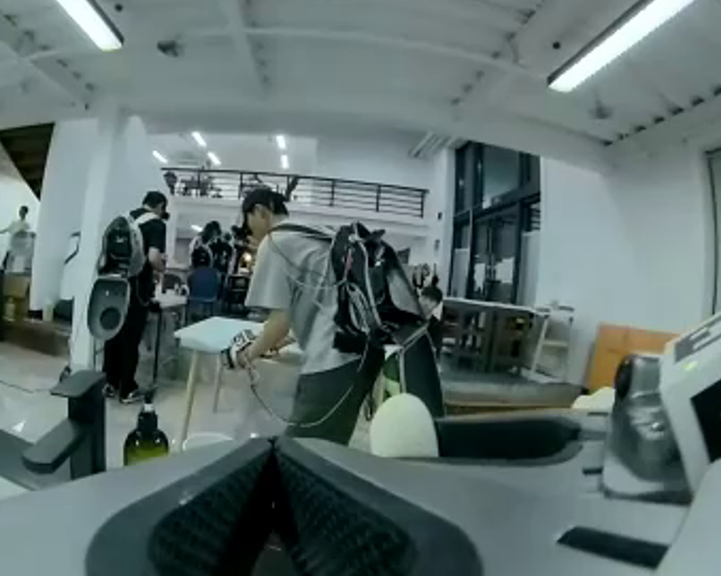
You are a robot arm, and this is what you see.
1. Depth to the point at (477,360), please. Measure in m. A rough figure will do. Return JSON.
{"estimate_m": 4.2}
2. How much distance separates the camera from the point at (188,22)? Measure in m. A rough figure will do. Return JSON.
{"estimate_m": 1.8}
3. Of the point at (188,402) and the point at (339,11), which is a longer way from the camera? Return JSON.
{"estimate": "point at (339,11)"}
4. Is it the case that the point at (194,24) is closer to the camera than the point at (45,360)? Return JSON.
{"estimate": true}
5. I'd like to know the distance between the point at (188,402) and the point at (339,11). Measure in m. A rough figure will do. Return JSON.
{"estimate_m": 2.9}
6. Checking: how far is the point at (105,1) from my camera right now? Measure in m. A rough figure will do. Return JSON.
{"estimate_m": 1.4}
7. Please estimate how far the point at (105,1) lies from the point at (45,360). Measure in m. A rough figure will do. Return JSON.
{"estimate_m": 3.6}
